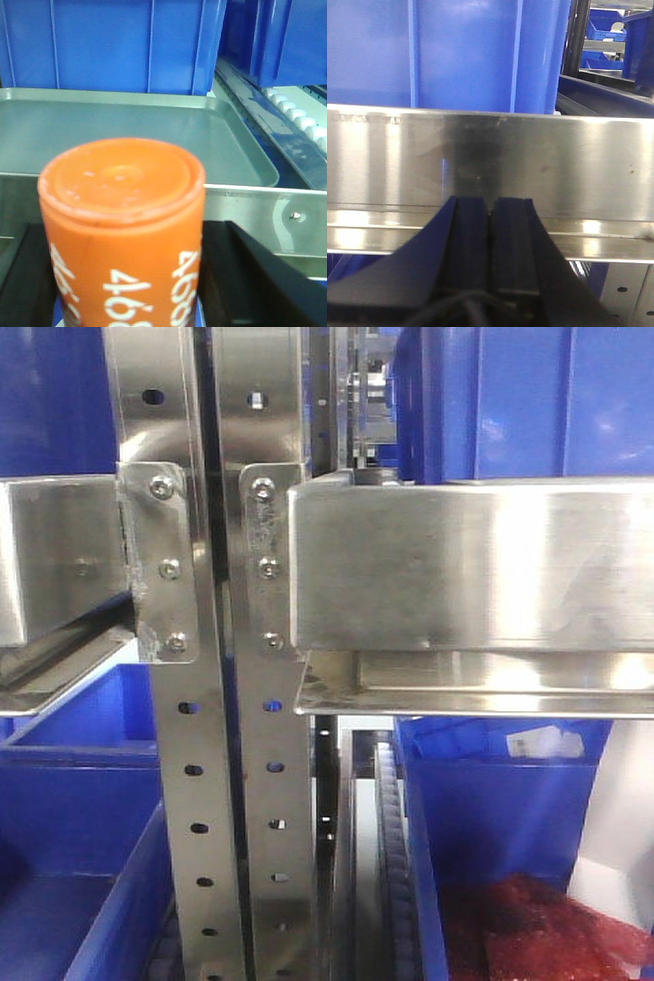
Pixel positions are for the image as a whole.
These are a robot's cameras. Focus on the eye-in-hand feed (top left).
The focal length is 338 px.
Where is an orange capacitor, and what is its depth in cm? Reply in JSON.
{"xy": [123, 212], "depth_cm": 7.5}
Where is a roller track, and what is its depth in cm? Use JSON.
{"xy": [308, 126], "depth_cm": 48.0}
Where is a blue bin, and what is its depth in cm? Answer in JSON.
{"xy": [103, 44], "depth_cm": 48.9}
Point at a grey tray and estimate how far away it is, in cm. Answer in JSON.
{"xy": [90, 133], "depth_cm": 41.6}
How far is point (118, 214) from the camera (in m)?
0.074
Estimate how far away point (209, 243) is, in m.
0.097
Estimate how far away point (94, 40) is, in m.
0.486
